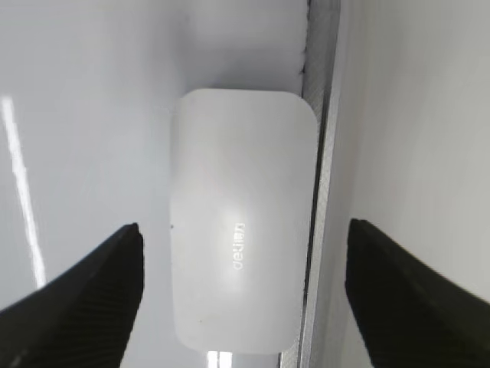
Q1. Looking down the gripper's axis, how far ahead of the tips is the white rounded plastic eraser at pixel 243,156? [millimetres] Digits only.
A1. 48

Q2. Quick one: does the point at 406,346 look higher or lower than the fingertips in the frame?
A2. lower

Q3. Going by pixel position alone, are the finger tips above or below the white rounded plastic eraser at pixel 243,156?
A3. below

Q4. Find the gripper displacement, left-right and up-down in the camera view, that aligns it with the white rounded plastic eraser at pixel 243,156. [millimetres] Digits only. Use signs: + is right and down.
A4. [1, -12]

